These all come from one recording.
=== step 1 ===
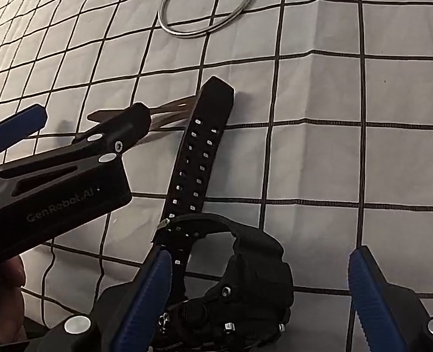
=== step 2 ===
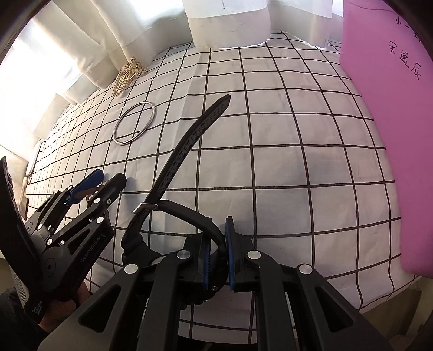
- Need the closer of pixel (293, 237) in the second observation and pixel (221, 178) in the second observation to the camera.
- pixel (293, 237) in the second observation
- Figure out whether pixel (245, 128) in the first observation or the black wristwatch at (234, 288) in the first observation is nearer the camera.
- the black wristwatch at (234, 288) in the first observation
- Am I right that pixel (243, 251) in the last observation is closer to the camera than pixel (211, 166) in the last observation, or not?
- yes
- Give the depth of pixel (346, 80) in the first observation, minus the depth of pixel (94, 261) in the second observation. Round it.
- 8 cm
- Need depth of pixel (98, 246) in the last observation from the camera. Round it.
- 9 cm
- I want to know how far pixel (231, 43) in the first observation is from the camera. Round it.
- 20 cm
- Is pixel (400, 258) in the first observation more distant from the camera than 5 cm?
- yes
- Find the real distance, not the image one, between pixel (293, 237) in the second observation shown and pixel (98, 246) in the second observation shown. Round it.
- 14 cm
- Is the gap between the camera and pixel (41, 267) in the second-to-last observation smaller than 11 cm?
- no
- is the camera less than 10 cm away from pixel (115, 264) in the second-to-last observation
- no
